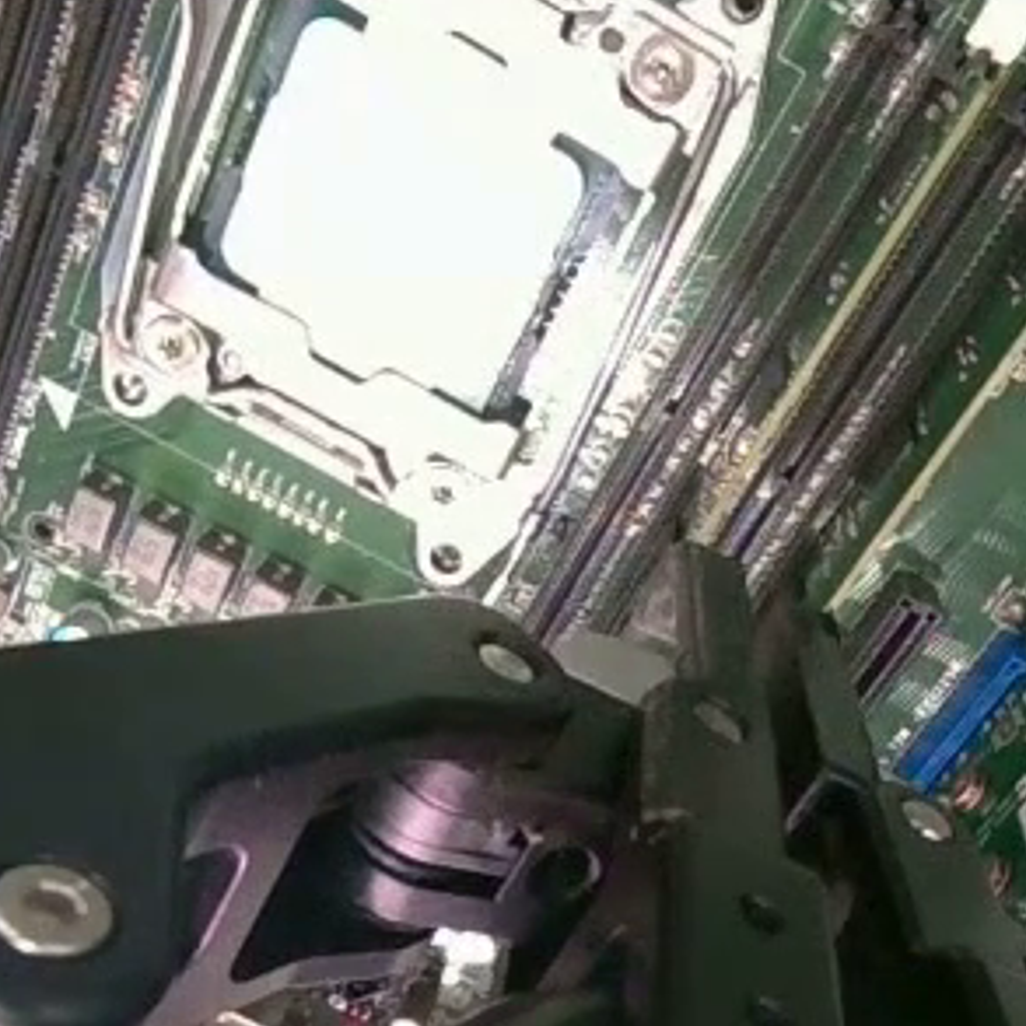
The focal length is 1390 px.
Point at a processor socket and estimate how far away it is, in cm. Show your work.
Pixel: (432, 148)
Edges: (135, 150), (656, 290)
Span in pixels = √((656 − 135)² + (290 − 150)²) = 539 px
True span ≈ 7.8 cm
Depth = focal length × true span / span in pixels = 1390 × 7.8 / 539 = 20.1 cm
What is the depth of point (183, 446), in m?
0.223
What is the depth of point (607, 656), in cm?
14.2
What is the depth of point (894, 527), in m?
0.218
